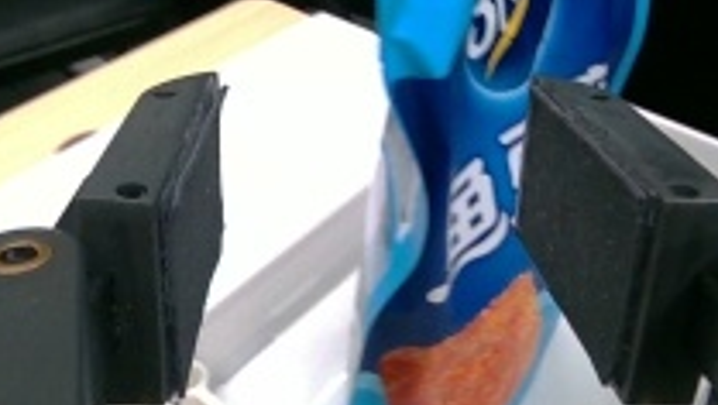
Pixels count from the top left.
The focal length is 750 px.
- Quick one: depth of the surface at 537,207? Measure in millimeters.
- 112 mm
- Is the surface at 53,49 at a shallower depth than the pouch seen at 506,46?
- nope
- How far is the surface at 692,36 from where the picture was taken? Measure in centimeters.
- 103.4 cm
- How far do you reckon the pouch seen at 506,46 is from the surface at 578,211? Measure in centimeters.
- 14.8 cm
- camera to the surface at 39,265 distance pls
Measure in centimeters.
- 7.0 cm
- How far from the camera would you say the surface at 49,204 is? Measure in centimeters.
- 44.0 cm
